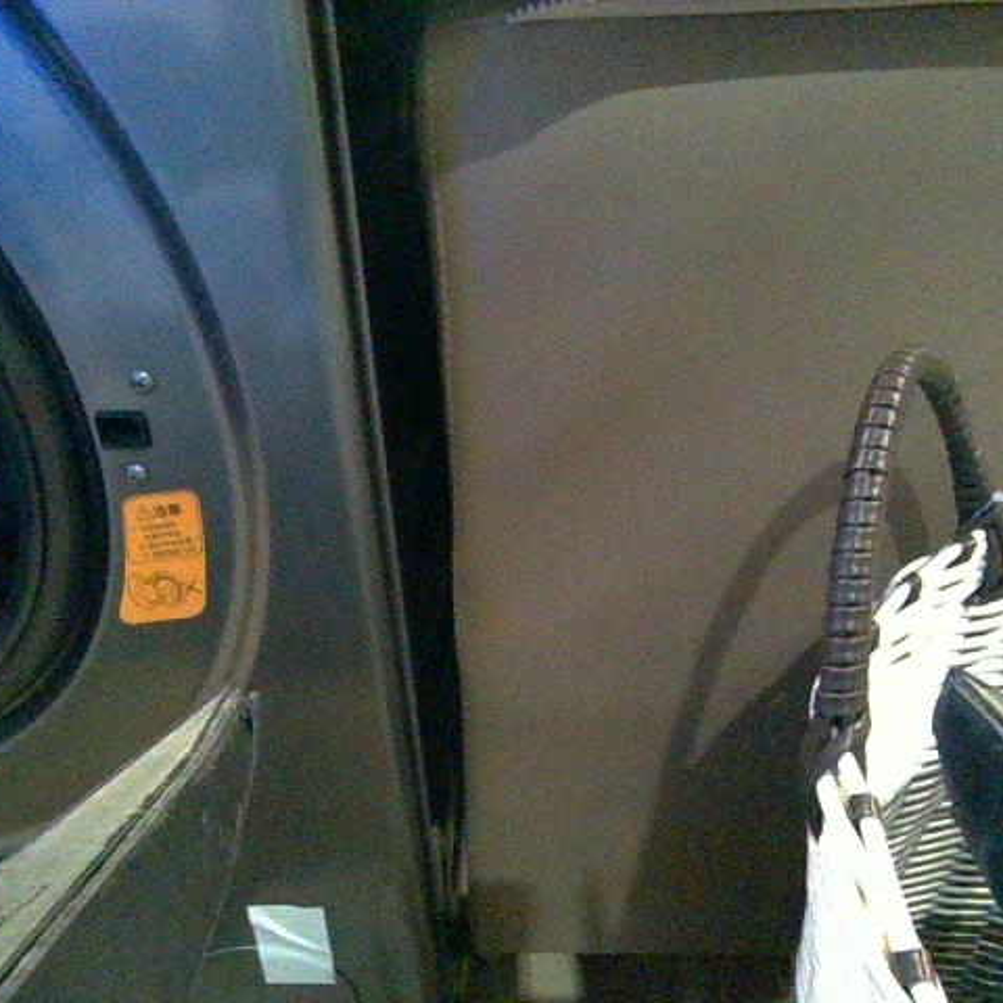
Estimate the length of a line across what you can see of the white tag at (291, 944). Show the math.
Actual size ≈ 4.0 cm
Endpoints: (258, 944), (329, 944)
Apparent size = 329 - 258 = 71 px
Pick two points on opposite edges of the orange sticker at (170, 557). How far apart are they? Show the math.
Actual size ≈ 3.3 cm
Endpoints: (126, 557), (205, 557)
Apparent size = 205 - 126 = 79 px
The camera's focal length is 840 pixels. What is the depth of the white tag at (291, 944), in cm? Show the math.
Distance from the camera = focal length × actual size / apparent size = 840 × 4.0 / 71 = 47.3 cm
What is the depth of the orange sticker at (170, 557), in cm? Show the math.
Distance from the camera = focal length × actual size / apparent size = 840 × 3.3 / 79 = 35.1 cm
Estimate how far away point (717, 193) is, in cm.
27.6
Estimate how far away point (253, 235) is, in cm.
26.7
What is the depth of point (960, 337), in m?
0.30
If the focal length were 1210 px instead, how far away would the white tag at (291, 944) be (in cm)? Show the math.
Distance from the camera = focal length × actual size / apparent size = 1210 × 4.0 / 71 = 68.2 cm
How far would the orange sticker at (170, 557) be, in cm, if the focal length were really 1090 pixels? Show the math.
Distance from the camera = focal length × actual size / apparent size = 1090 × 3.3 / 79 = 45.5 cm
